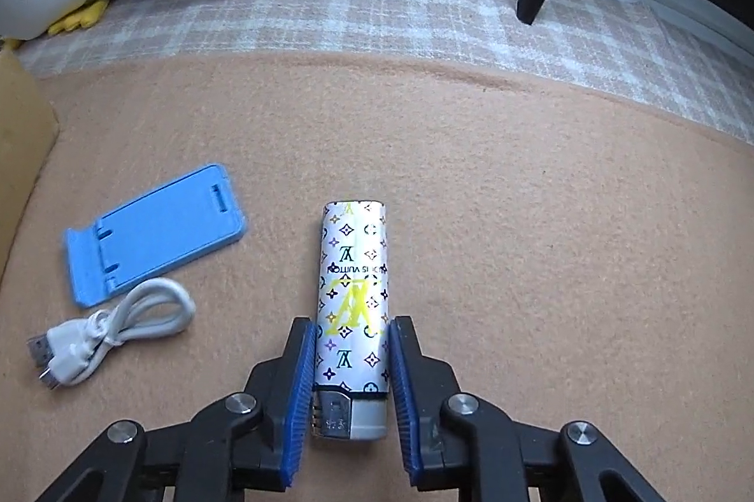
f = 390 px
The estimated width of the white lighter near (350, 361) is 2.2 cm.
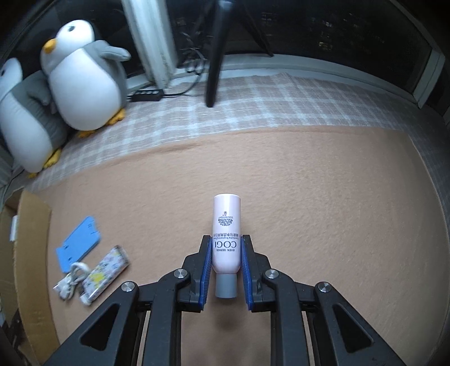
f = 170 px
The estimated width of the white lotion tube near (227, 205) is 1.8 cm.
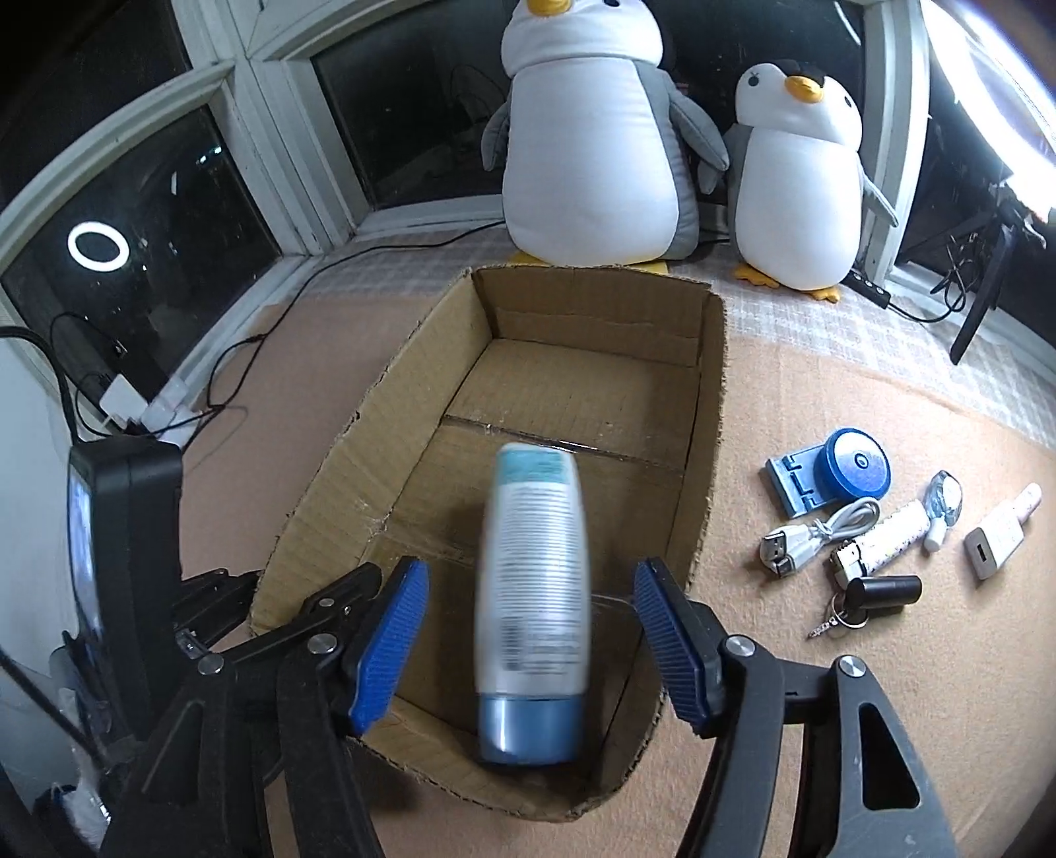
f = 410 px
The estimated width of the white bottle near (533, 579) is 4.6 cm.
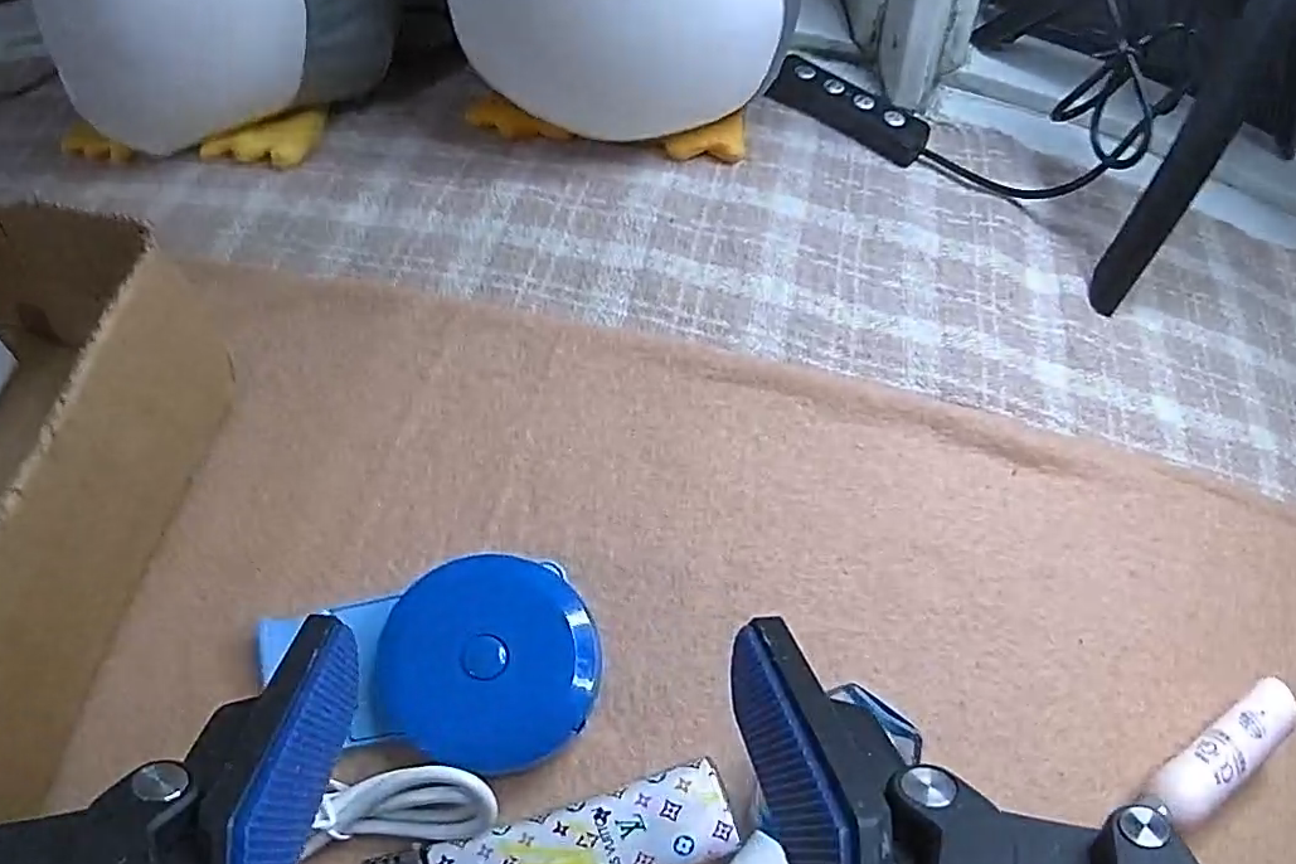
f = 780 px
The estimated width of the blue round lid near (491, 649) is 4.9 cm.
